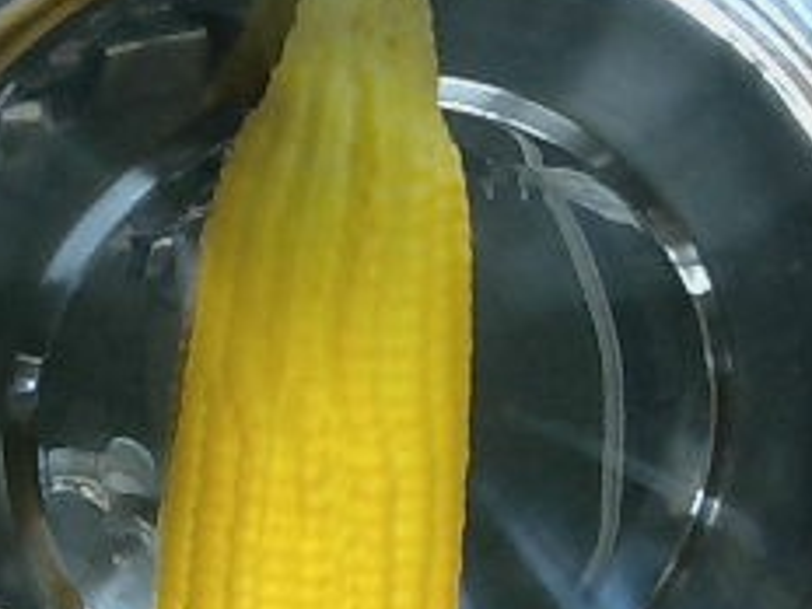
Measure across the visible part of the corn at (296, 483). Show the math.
Physical span ≈ 4.6 cm
Opposite edges: (170, 472), (463, 499)
Span in pixels = √((463 - 170)² + (499 - 472)²) = 294 px
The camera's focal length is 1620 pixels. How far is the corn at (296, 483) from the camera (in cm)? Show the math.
Distance from the camera = focal length · physical span / span in pixels = 1620 · 4.6 / 294 = 25.3 cm
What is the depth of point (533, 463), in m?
0.301
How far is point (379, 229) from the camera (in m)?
0.240
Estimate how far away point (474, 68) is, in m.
0.277
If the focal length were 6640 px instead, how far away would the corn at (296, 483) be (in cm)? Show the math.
Distance from the camera = focal length · physical span / span in pixels = 6640 · 4.6 / 294 = 103.9 cm
